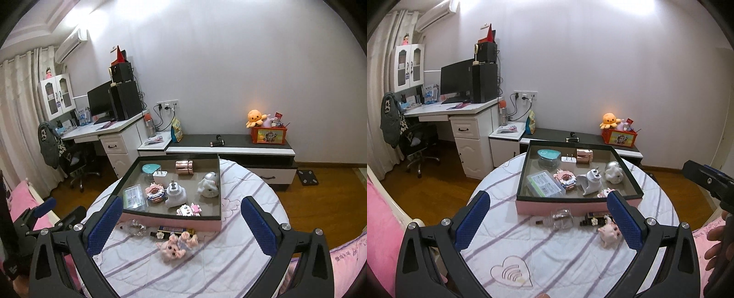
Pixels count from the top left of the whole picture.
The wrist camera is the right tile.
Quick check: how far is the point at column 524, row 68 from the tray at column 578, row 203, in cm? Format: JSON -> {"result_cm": 138.3}
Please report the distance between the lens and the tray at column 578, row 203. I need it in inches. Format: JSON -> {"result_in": 10.0}
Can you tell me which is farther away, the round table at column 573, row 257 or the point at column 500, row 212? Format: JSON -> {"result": "point at column 500, row 212"}
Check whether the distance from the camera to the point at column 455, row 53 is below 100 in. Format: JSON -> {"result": true}
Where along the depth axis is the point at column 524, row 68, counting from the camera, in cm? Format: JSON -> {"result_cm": 123.8}
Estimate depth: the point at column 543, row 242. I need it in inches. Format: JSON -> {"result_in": 8.7}
